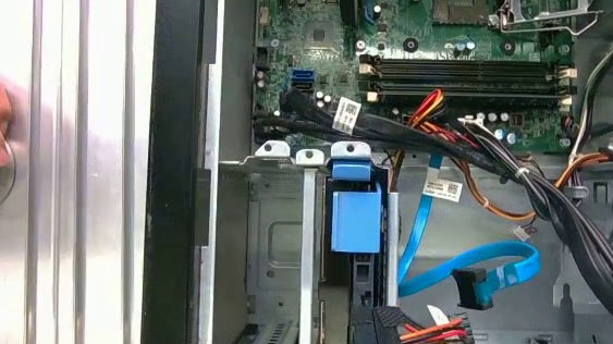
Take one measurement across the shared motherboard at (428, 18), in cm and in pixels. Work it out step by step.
Physical size ≈ 23.8 cm
Endpoints: (258, 11), (571, 24)
Apparent size = √((571 - 258)² + (24 - 11)²) = 313 px
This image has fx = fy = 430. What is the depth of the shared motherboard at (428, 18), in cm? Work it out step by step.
Distance from the camera = focal length × physical size / apparent size = 430 × 23.8 / 313 = 32.7 cm
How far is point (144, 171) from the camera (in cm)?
35.2
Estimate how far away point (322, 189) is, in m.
0.197
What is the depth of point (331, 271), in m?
0.192
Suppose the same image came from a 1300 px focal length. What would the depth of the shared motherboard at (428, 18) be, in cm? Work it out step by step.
Distance from the camera = focal length × physical size / apparent size = 1300 × 23.8 / 313 = 98.8 cm
